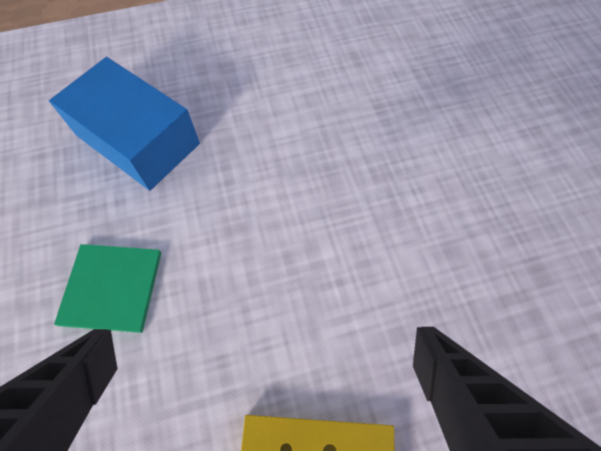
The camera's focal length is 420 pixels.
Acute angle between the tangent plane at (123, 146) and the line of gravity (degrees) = 90
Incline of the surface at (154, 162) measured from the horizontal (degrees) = 90
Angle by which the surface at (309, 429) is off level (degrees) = 0
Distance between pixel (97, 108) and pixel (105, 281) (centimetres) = 12
